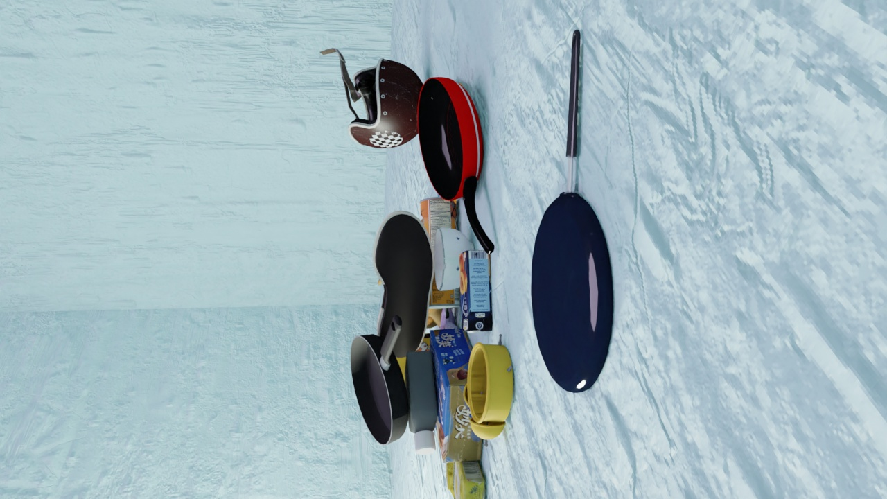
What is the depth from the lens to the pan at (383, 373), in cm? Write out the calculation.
Opposite edges: (375, 334), (384, 444)
Real size parallel to the image plane ≈ 19.3 cm
Size in pixels = √((384 − 375)² + (444 − 334)²) = 110 px
Focal length ≈ 640 px
Depth = focal length × real size ÷ size in pixels = 640 × 19.3 ÷ 110 = 112.3 cm
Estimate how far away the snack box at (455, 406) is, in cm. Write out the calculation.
Opposite edges: (447, 329), (462, 461)
Real size parallel to the image plane ≈ 24.0 cm
Size in pixels = √((462 − 447)² + (461 − 329)²) = 133 px
Depth = focal length × real size ÷ size in pixels = 640 × 24.0 ÷ 133 = 115.5 cm
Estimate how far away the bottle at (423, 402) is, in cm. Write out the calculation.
Opposite edges: (419, 351), (424, 454)
Real size parallel to the image plane ≈ 18.5 cm
Size in pixels = √((424 − 419)² + (454 − 351)²) = 103 px
Depth = focal length × real size ÷ size in pixels = 640 × 18.5 ÷ 103 = 115.0 cm
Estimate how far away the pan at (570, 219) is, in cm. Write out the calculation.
Opposite edges: (574, 31), (574, 392)
Real size parallel to the image plane ≈ 36.0 cm
Size in pixels = 392 − 31 = 361 px
Depth = focal length × real size ÷ size in pixels = 640 × 36.0 ÷ 361 = 63.8 cm
